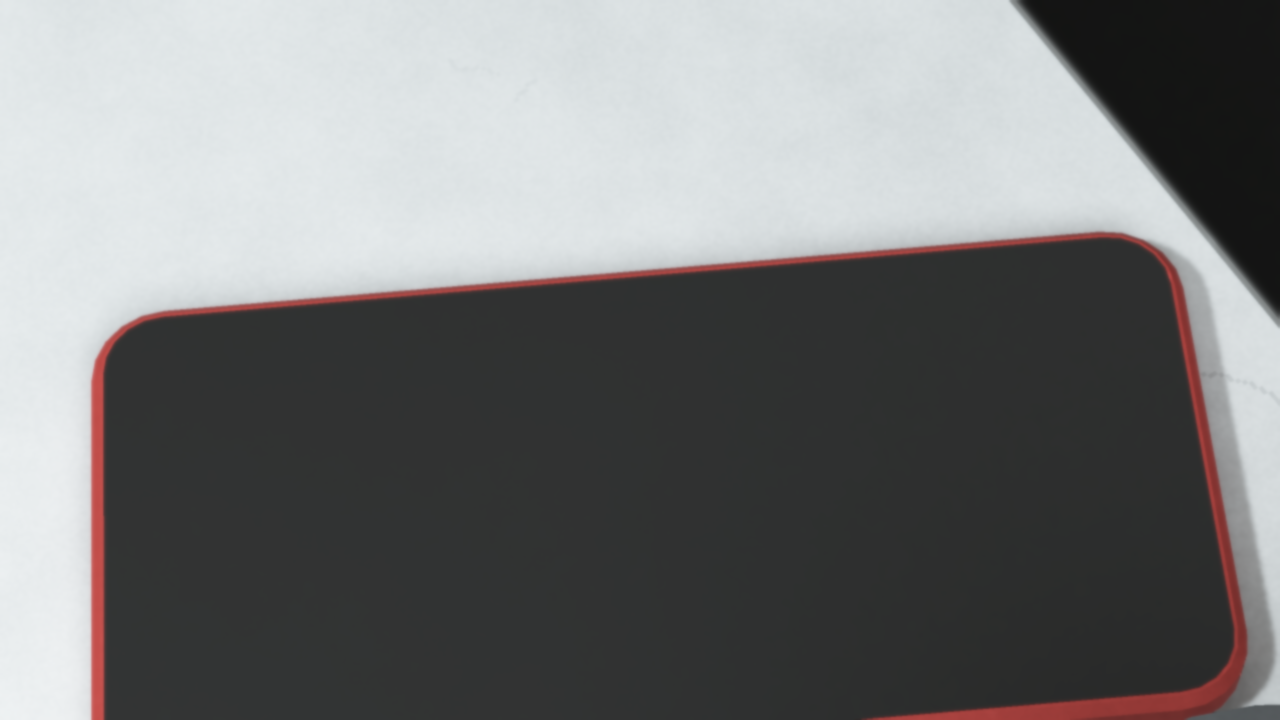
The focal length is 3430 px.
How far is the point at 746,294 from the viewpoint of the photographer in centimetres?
50.2

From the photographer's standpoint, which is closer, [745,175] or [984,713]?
[984,713]

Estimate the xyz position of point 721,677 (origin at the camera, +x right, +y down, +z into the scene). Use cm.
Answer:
(1.1, 4.4, 47.2)

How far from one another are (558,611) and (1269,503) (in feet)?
0.339

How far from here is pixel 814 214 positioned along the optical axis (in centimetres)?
51.8

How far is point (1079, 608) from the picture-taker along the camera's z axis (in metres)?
0.475

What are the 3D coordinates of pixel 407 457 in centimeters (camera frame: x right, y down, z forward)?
(-3.3, 1.4, 49.0)

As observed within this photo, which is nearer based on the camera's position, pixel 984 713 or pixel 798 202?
pixel 984 713

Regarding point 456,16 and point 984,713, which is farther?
point 456,16

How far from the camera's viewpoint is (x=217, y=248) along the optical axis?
51.8 centimetres

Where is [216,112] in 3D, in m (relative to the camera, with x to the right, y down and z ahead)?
(-0.065, -0.038, 0.531)

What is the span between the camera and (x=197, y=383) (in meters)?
0.497

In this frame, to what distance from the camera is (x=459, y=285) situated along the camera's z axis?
20.23 inches

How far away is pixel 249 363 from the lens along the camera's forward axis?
0.499 m

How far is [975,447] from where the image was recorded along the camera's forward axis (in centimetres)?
48.8

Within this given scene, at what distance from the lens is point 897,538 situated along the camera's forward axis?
481 millimetres

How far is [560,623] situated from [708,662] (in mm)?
21

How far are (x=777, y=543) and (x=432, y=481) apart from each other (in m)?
0.050

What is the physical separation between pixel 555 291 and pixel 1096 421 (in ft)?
0.265

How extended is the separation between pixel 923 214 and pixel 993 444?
45mm

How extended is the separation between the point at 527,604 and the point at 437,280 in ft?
0.198
